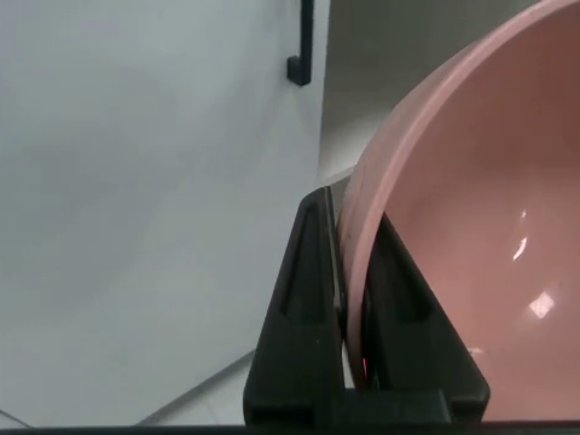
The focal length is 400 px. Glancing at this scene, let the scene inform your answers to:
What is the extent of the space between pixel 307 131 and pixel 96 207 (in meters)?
0.205

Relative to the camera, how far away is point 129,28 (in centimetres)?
24.6

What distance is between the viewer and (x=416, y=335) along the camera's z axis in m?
0.071

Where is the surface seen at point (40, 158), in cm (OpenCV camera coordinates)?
(-16.3, -3.8, 26.6)

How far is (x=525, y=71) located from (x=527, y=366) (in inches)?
4.15

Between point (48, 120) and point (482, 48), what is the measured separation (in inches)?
10.15

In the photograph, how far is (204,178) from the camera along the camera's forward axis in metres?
0.361

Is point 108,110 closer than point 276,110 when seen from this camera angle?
Yes

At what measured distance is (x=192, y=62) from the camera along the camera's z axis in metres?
0.283

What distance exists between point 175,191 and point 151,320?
18.1 centimetres

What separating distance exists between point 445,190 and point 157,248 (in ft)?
1.006

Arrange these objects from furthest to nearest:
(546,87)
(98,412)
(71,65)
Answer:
(98,412) > (71,65) > (546,87)

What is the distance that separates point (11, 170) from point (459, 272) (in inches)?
10.74

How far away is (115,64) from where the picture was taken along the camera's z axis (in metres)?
0.255

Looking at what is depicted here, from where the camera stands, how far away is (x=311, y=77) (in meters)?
0.334

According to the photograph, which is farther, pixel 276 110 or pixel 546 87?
pixel 276 110

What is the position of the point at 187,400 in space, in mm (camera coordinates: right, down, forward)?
(-179, 322, 698)

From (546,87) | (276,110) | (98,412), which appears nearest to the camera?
(546,87)

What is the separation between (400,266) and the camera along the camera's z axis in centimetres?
8.6

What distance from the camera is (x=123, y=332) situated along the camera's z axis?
0.437 m

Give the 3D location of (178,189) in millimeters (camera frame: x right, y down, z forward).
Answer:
(-97, -25, 350)

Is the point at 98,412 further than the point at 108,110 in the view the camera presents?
Yes

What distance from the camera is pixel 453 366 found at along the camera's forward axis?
0.215 feet
